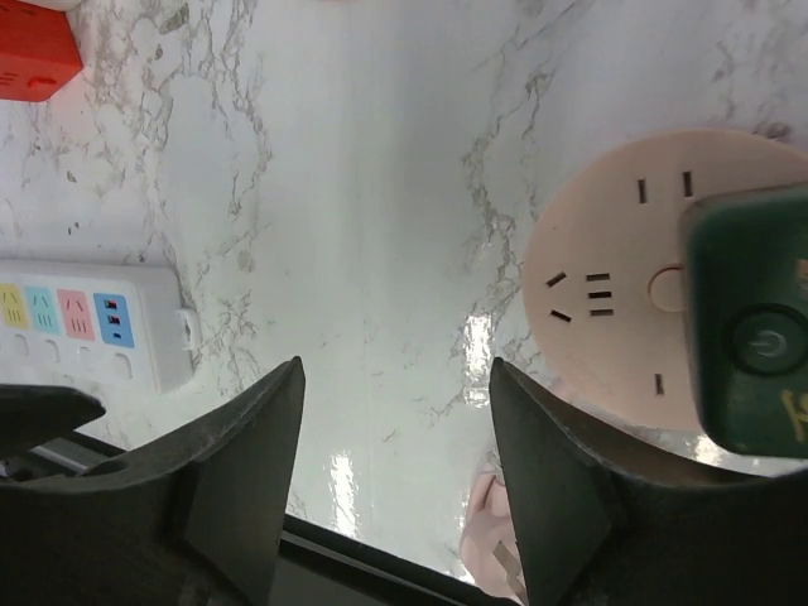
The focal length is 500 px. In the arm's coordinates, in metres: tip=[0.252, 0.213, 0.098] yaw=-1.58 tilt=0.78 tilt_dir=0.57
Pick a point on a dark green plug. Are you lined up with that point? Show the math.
Dark green plug: at (745, 240)
Going straight down, the gripper lands at: (487, 310)
Offset right in the picture: about 0.083 m
Offset up in the picture: about 0.045 m
Picture right, in the arm's axes = (cos(yaw), sin(yaw)) = (cos(-1.58), sin(-1.58)) = (-0.009, -1.000)
Picture up, in the arm's axes = (-sin(yaw), cos(yaw)) = (1.000, -0.009)
Move = offset right * picture right + offset up * picture up = 0.083 * (-0.009, -1.000) + 0.045 * (1.000, -0.009) = (0.044, -0.083) m
Goal = tip + move = (0.252, 0.213) + (0.044, -0.083) = (0.296, 0.130) m
Length of the move = sqrt(0.044^2 + (-0.083)^2) = 0.094 m
Lined up (within 0.02 m)? 0.094 >= 0.02, so no
